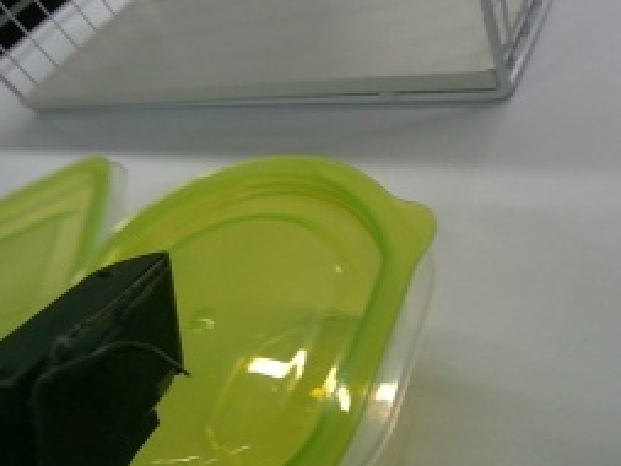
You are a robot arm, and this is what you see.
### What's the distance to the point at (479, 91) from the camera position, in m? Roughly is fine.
0.23 m

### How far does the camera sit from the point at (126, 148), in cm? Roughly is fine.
35 cm

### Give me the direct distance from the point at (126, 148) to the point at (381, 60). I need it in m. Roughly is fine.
0.18 m

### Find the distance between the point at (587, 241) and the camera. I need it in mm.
163 mm

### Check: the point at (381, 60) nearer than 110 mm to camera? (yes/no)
no

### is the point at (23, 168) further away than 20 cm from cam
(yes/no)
yes

